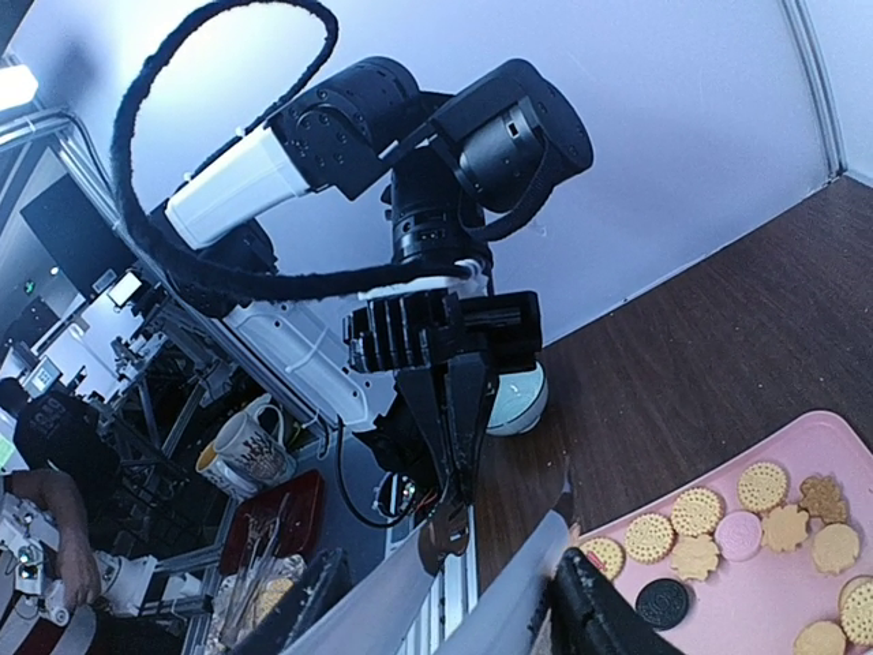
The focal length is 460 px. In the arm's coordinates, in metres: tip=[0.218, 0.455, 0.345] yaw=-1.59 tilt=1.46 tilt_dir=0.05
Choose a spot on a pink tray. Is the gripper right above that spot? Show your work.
Pink tray: pixel (756, 603)
Where the gripper would land: below the image
Error right in the image ≈ 0.086 m
Error up in the image ≈ 0.059 m
Image right, in the arm's axes = (cos(yaw), sin(yaw)) = (cos(-1.59), sin(-1.59)) = (-0.019, -1.000)
Image up, in the arm's axes = (-sin(yaw), cos(yaw)) = (1.000, -0.019)
Move = error right * image right + error up * image up = 0.086 * (-0.019, -1.000) + 0.059 * (1.000, -0.019) = (0.057, -0.087) m
Goal = tip + move = (0.218, 0.455) + (0.057, -0.087) = (0.275, 0.368) m
Length of the move = sqrt(0.057^2 + (-0.087)^2) = 0.104 m
Lined up (within 0.02 m)? 0.104 >= 0.02, so no
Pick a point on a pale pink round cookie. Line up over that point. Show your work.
Pale pink round cookie: pixel (738, 532)
Where the gripper would land: below the image
Error right in the image ≈ 0.096 m
Error up in the image ≈ 0.123 m
Image right, in the arm's axes = (cos(yaw), sin(yaw)) = (cos(-1.59), sin(-1.59)) = (-0.019, -1.000)
Image up, in the arm's axes = (-sin(yaw), cos(yaw)) = (1.000, -0.019)
Move = error right * image right + error up * image up = 0.096 * (-0.019, -1.000) + 0.123 * (1.000, -0.019) = (0.121, -0.098) m
Goal = tip + move = (0.218, 0.455) + (0.121, -0.098) = (0.339, 0.357) m
Length of the move = sqrt(0.121^2 + (-0.098)^2) = 0.156 m
Lined up before the move (within 0.02 m)? 0.156 >= 0.02, so no
